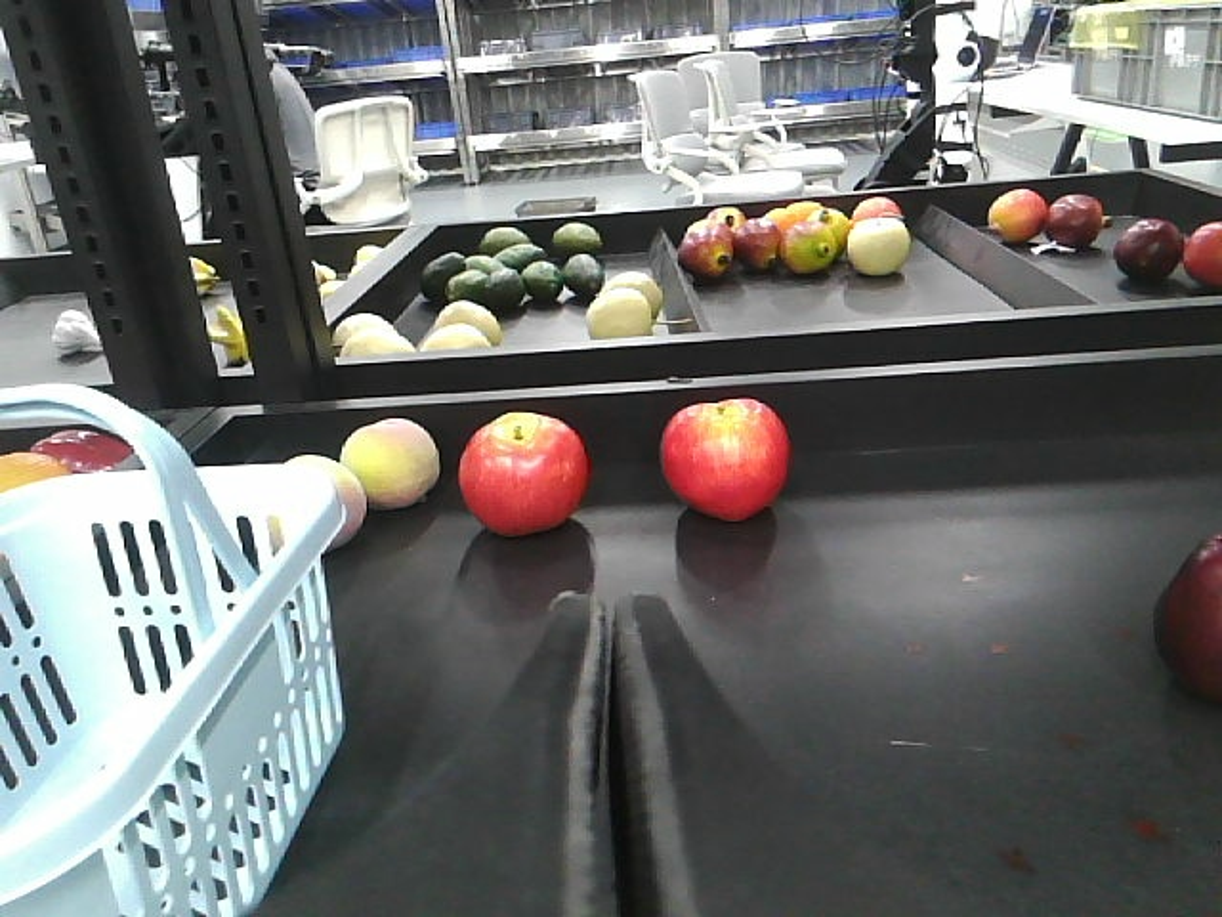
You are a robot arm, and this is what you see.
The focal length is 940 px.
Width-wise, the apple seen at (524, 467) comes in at 10 centimeters.
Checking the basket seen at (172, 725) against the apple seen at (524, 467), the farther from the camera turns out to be the apple.
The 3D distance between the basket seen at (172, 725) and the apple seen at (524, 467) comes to 39 centimeters.
